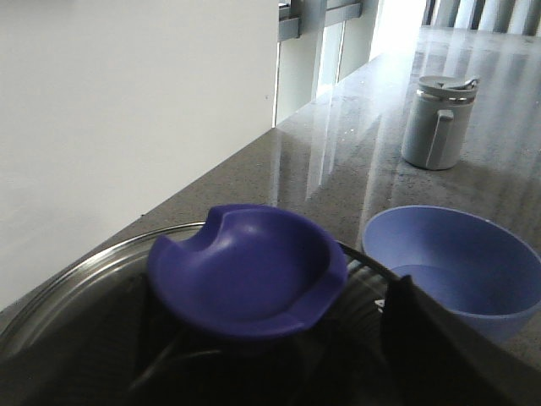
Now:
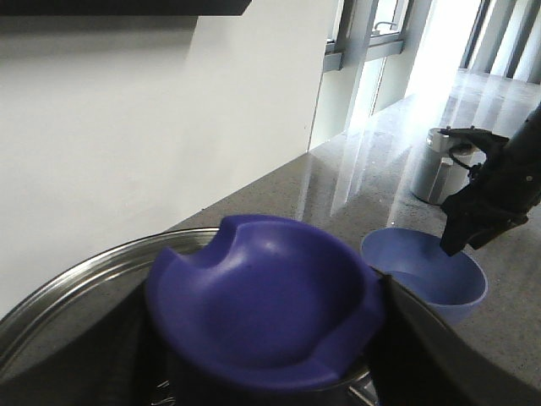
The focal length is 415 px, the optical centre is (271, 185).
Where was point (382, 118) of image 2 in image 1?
[354, 82]
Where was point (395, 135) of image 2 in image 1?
[370, 98]
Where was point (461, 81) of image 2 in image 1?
[426, 37]
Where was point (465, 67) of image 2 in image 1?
[428, 23]
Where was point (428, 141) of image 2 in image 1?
[420, 93]
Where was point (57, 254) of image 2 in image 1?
out of view
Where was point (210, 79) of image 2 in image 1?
[118, 29]
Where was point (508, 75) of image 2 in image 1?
[473, 27]
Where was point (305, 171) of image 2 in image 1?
[273, 150]
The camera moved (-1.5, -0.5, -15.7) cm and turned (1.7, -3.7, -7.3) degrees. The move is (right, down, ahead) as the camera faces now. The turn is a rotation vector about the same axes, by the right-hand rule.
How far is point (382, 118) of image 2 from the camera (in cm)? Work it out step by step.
Same point in image 1: (354, 82)
Lens distortion: small
With the camera's turn undone = (354, 82) rotated by (-1.7, 3.7, 7.3) degrees = (393, 107)
Parallax in x = 393 - 382 = 11 px
Pixels from centre = 393 - 271 = 122 px
Depth = (focal length × move right - pixels from centre × move ahead) / parallax = (415 × (-1.5) - 122 × (-15.7)) / 11 = (-622.5 - (-1915.4)) / 11 = 1292.9 / 11 = 117.5 cm
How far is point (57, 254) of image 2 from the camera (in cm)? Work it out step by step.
Same point in image 1: out of view, so can't triangulate
Depth by eye ≈ 45.5 cm
